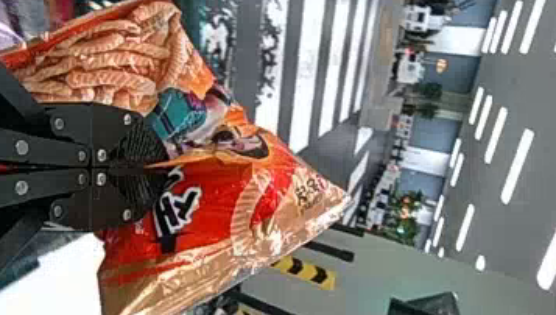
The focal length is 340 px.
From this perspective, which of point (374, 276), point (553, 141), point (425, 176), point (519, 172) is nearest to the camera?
point (374, 276)

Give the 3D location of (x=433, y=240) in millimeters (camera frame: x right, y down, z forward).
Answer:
(5453, 2930, 11773)

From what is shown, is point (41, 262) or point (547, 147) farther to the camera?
point (547, 147)

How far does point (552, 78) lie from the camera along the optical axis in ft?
16.04

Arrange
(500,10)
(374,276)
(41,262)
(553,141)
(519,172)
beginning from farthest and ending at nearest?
(500,10), (519,172), (553,141), (374,276), (41,262)

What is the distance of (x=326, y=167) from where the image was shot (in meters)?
4.76

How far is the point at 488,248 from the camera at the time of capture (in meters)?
5.82

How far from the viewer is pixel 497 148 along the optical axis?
6.97m

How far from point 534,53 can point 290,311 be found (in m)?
6.41

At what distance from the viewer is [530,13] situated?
708.7 centimetres

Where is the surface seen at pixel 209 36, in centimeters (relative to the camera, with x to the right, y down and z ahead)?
(-35.9, -63.1, 177.5)

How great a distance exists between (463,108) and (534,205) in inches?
344.67

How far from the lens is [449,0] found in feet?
26.30

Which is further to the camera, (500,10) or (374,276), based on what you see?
(500,10)

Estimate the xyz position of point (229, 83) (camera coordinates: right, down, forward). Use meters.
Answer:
(-0.293, -0.447, 2.054)

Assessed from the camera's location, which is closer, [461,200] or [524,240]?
[524,240]

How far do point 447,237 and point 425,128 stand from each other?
190.59 inches

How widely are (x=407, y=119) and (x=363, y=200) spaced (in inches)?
195.07

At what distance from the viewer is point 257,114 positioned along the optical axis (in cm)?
249.2

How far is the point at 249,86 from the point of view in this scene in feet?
7.52

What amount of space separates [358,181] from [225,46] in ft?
21.76

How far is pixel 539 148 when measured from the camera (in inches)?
184.94

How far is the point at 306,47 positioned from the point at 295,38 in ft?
0.93
